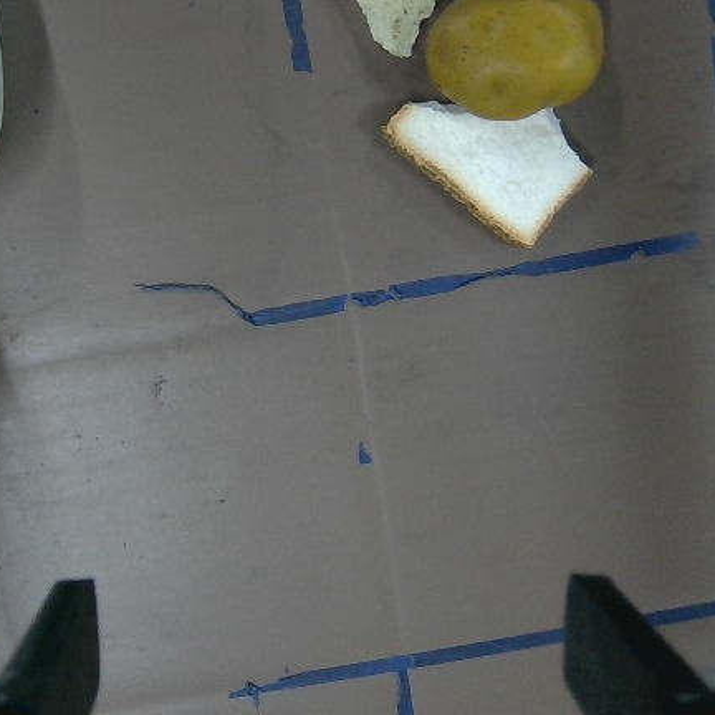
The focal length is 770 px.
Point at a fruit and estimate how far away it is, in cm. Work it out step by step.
Location: (517, 45)
Edge pixels: (427, 71), (605, 32)
Apparent size = √((605 - 427)² + (71 - 32)²) = 182 px
True size ≈ 9.1 cm
Distance from the camera = focal length × true size / apparent size = 770 × 9.1 / 182 = 38.5 cm
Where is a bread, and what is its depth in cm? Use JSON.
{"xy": [490, 169], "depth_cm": 43.3}
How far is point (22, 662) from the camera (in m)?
0.12
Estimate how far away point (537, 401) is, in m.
0.47
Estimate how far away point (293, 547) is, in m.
0.48
